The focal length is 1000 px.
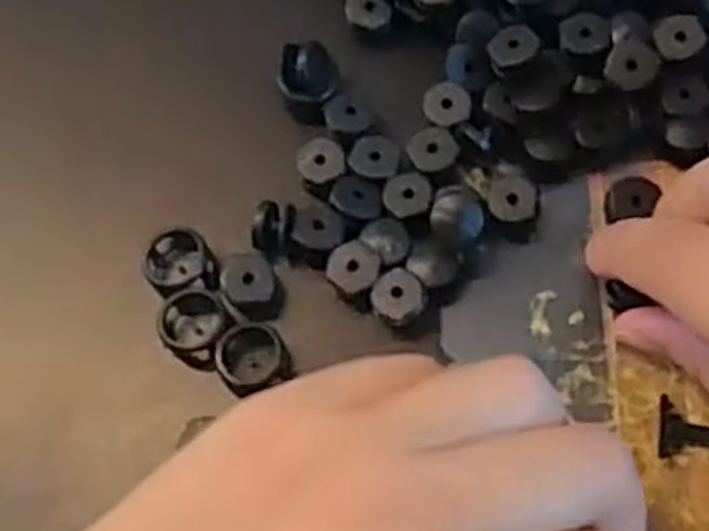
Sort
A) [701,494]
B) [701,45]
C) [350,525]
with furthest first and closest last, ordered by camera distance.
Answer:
[701,45], [701,494], [350,525]

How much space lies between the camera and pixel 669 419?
0.780 ft

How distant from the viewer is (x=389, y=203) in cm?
25.7

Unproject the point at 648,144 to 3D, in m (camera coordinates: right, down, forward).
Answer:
(0.077, -0.032, 0.259)

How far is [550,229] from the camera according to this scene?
10.43 inches

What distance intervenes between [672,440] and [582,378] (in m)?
0.025

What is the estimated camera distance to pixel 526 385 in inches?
7.61

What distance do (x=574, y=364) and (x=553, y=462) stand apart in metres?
0.067

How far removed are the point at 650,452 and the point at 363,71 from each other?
0.130 meters

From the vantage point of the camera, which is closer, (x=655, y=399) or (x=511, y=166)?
(x=655, y=399)

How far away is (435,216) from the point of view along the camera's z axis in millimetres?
246

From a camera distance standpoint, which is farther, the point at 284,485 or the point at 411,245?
the point at 411,245

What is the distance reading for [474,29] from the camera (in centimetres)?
27.1

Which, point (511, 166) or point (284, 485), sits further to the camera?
point (511, 166)

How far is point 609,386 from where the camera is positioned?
0.798 ft

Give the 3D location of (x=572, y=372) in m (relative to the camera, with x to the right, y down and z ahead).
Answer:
(0.054, 0.026, 0.245)

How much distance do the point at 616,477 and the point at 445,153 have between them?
0.103 m

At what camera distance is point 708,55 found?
262 millimetres

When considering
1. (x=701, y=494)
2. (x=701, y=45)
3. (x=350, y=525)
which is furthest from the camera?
(x=701, y=45)

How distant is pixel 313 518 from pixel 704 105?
157 mm

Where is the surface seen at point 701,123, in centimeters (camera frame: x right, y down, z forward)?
(9.1, -3.7, 26.0)

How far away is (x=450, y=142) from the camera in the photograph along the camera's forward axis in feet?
0.858

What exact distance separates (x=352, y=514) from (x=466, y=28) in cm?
14.9
